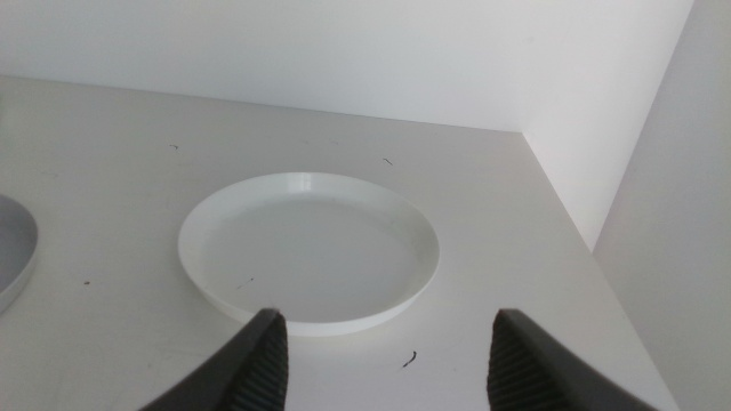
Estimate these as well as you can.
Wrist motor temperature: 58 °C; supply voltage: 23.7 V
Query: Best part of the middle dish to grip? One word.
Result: Rim
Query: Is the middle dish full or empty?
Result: The middle dish is empty.
Query: What's the z-distance of the white bowl near (x=308, y=246) from the camera? Answer in centimetres. No need to be exact. Number only.
Result: 39
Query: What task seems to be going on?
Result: The open gripper seems to be approaching a shallow round dish, perhaps to pick it up or put something in it.
Query: What's the straight distance from pixel (x=468, y=156) over to pixel (x=26, y=49)? Answer in centimetres. No need to be exact. Number only.
Result: 53
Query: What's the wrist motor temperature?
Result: 58 °C
